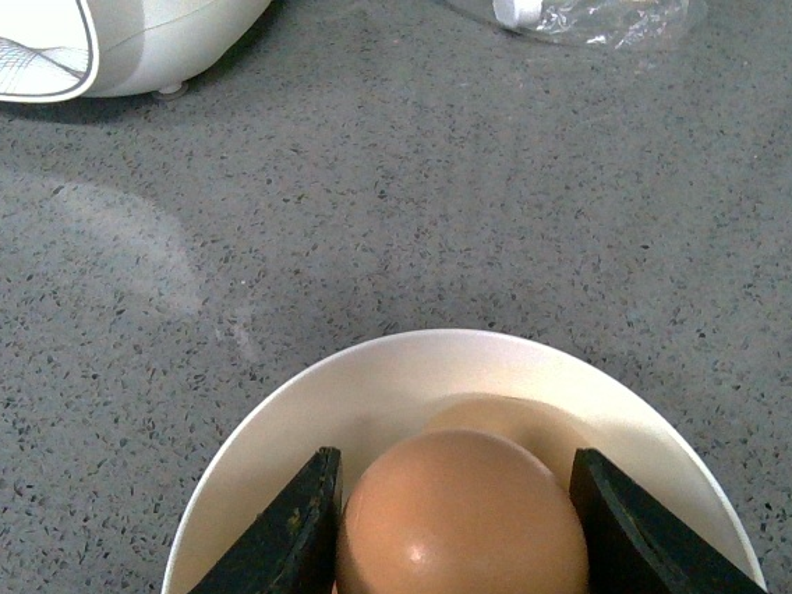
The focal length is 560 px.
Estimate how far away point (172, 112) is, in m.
0.272
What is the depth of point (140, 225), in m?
0.229
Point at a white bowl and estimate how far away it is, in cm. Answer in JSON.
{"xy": [368, 396], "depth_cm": 14.0}
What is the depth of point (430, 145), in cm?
25.2
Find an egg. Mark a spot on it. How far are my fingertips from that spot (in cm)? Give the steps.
Where the fingertips would meet: pixel (443, 466), depth ≈ 10.0 cm
Egg: pixel (462, 551), depth ≈ 7.6 cm
Forward = object depth - fingertip depth = 7.6 - 10.0 = -2.4 cm
Right of the fingertips ≈ 0.1 cm
Down from the fingertips ≈ 0.6 cm
Straight-line distance = √(forward² + right² + down²) = √((-2.4)² + 0.1² + 0.6²) = 2.5 cm
